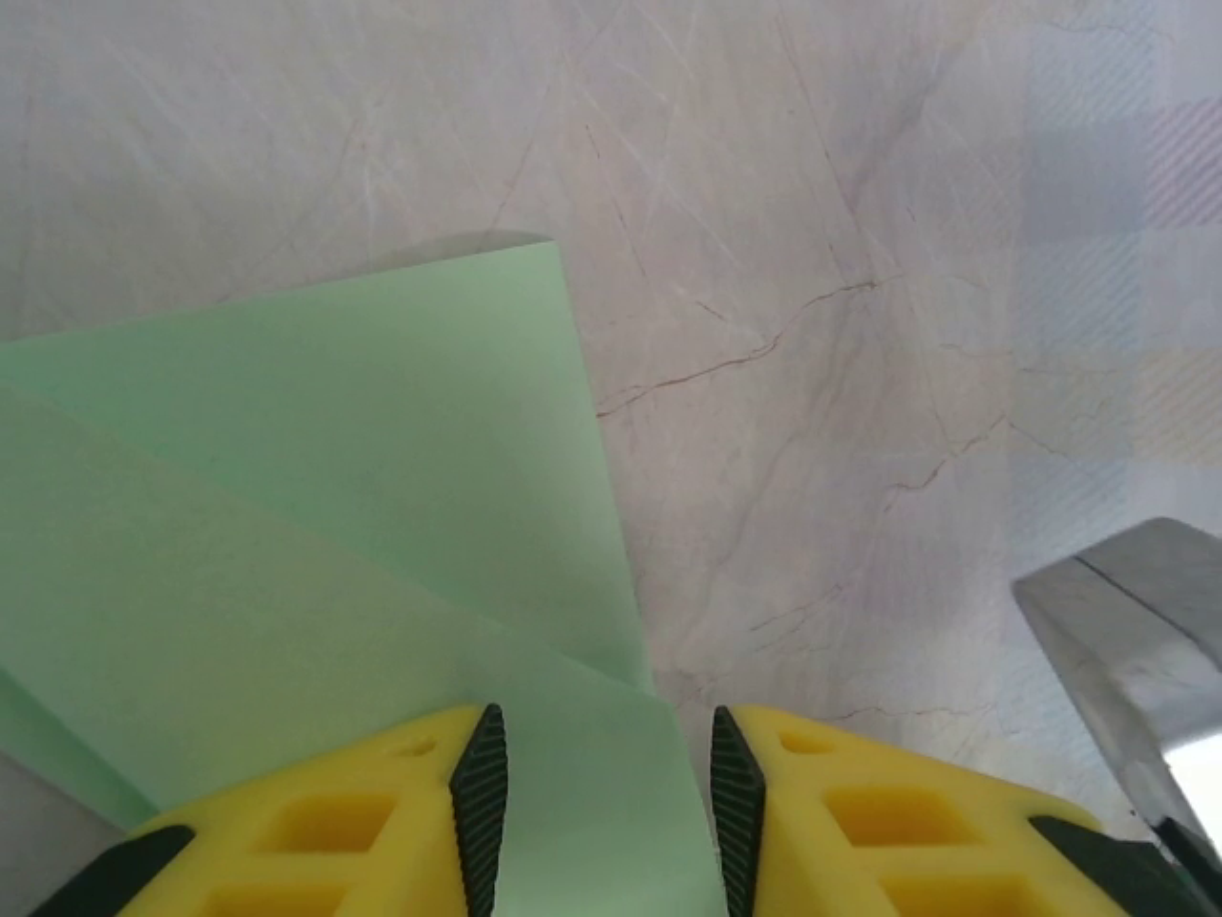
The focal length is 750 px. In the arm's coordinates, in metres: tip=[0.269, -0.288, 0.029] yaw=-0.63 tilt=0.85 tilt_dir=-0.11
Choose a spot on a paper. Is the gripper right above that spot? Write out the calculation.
Paper: pixel (312, 516)
Spot straight below the gripper: (542, 716)
Offset right in the picture: about -0.030 m
Offset up in the picture: about 0.031 m
Picture right, in the arm's axes = (cos(yaw), sin(yaw)) = (cos(-0.63), sin(-0.63)) = (0.808, -0.589)
Picture up, in the arm's axes = (-sin(yaw), cos(yaw)) = (0.589, 0.808)
Move = offset right * picture right + offset up * picture up = -0.030 * (0.808, -0.589) + 0.031 * (0.589, 0.808) = (-0.006, 0.043) m
New position = tip + move = (0.269, -0.288) + (-0.006, 0.043) = (0.263, -0.245) m
Distance to move = sqrt((-0.006)^2 + 0.043^2) = 0.043 m
Lined up (within 0.02 m)? 0.043 >= 0.02, so no
